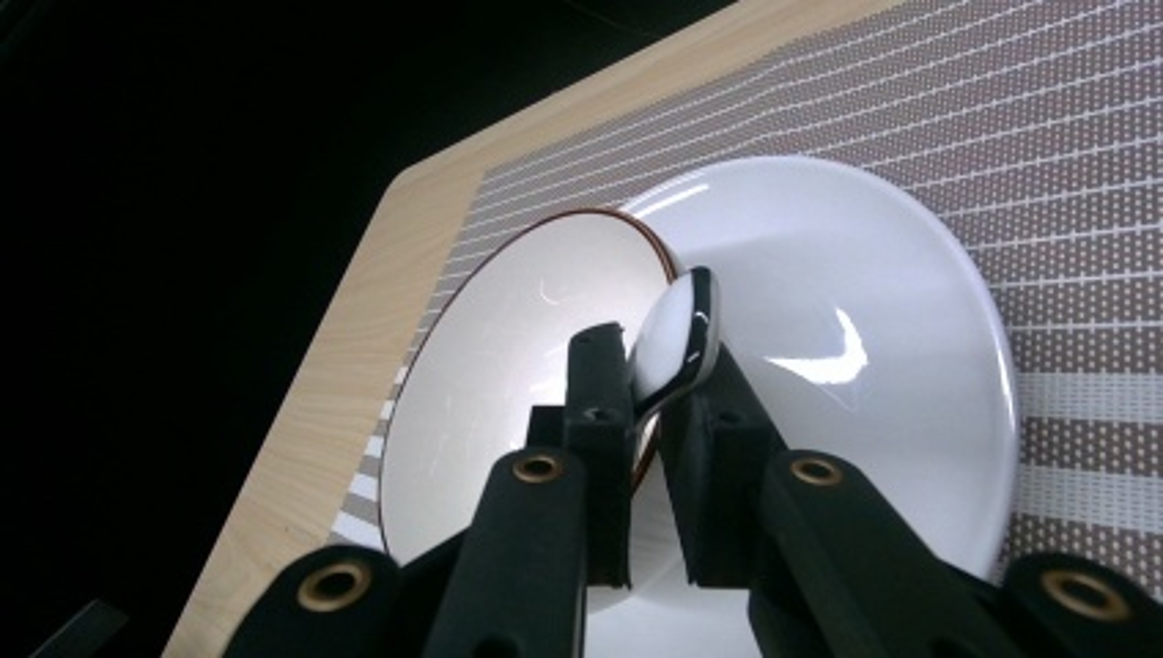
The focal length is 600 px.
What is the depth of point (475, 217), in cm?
40.1
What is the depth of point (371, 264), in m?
0.502
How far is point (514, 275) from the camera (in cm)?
19.9
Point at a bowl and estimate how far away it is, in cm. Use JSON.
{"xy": [508, 357], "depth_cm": 20.4}
